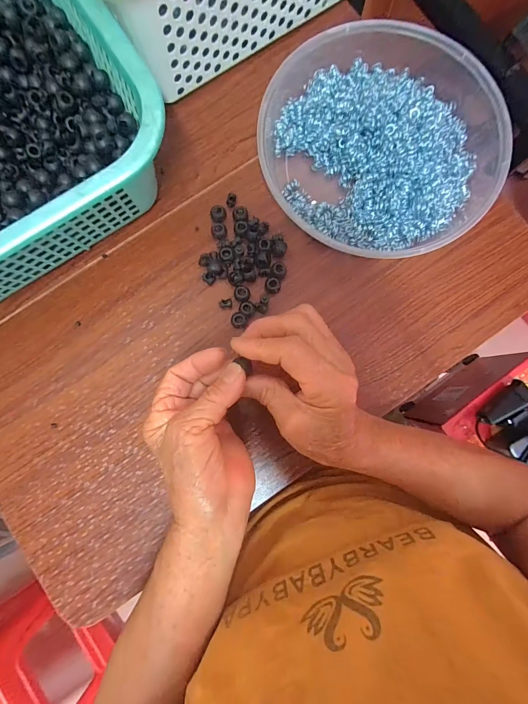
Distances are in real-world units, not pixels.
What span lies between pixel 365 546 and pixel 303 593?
2.25 inches

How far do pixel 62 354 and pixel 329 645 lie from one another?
1.036ft

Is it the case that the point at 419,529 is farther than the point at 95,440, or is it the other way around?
the point at 95,440

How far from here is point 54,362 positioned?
1.019 ft

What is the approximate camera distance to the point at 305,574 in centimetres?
24.3

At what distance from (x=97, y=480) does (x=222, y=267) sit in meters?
0.234

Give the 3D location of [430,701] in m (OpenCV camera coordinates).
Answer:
(0.080, 0.167, 0.154)

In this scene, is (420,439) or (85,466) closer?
(420,439)

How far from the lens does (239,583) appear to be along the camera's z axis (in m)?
0.267

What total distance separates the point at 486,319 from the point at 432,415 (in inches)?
13.30

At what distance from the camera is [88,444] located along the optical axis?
0.303 metres

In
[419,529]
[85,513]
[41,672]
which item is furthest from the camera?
[41,672]

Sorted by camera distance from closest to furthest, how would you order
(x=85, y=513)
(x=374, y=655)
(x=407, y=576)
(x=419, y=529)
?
(x=374, y=655), (x=407, y=576), (x=419, y=529), (x=85, y=513)

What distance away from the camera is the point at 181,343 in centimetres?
31.6

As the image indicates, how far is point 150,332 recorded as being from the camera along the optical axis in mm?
317

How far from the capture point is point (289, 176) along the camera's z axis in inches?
12.98

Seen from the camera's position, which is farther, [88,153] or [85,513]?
[85,513]

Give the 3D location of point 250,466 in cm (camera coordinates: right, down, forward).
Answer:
(-1.0, 8.3, 23.3)

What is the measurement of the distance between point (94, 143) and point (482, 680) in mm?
423

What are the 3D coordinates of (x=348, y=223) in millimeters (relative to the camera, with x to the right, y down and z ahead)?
(82, -126, 313)

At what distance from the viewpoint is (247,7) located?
0.289 m

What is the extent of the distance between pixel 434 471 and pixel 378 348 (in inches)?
4.60

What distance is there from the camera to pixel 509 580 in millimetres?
198
